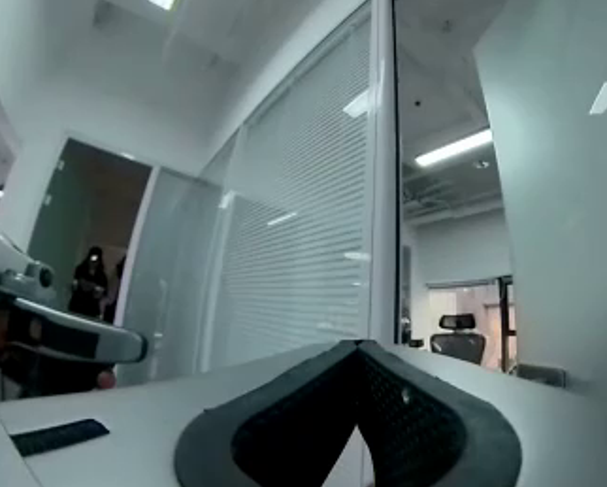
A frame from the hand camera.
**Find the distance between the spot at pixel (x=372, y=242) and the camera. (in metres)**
0.585 metres from the camera.

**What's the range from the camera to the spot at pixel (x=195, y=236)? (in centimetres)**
About 209.7 centimetres from the camera.

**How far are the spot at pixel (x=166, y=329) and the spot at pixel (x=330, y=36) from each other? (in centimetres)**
approx 241.7 centimetres

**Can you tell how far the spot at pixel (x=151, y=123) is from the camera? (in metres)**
2.524 metres, roughly.

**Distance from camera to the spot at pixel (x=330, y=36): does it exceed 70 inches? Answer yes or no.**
No

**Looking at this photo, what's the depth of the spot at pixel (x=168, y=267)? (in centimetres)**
251.7 centimetres or so.

